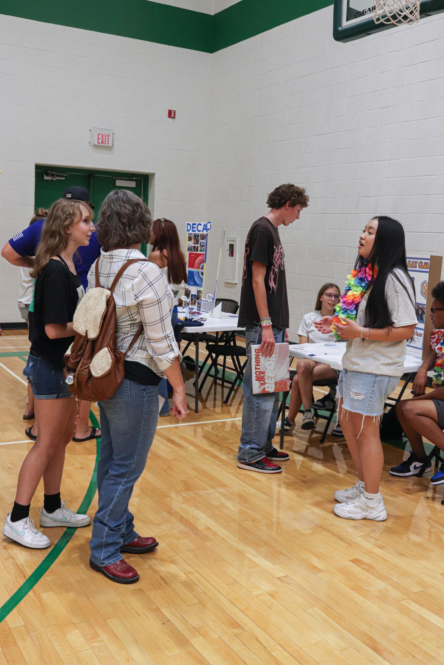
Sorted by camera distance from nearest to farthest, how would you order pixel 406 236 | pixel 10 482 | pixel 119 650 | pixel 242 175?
pixel 119 650
pixel 10 482
pixel 406 236
pixel 242 175

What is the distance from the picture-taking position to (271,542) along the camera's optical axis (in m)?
2.86

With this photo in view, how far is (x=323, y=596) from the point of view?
7.97 feet

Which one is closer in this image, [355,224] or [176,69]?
[355,224]

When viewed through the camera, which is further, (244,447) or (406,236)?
(406,236)

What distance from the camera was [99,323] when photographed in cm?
220

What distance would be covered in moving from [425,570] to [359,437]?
0.70 metres

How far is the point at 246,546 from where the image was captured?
9.20ft

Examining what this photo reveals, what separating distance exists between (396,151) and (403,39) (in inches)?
44.1

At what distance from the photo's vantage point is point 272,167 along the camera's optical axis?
27.7 ft

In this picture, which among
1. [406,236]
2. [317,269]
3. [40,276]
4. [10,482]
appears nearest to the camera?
[40,276]

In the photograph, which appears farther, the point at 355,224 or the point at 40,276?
the point at 355,224

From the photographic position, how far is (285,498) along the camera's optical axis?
132 inches

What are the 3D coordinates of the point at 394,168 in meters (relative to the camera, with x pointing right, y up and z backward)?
(1.83, 1.74, -6.50)

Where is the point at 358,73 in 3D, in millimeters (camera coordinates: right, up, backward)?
(1542, 2937, -6941)

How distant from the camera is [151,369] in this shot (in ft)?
7.54

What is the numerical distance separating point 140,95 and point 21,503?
793 cm

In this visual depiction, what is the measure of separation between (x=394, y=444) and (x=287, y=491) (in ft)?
4.27

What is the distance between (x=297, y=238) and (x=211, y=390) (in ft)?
9.98

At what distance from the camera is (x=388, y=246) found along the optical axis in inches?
116

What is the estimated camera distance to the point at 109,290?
2258mm

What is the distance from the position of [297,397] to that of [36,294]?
92.8 inches

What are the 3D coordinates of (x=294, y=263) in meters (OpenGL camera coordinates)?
(0.95, 0.91, -8.09)
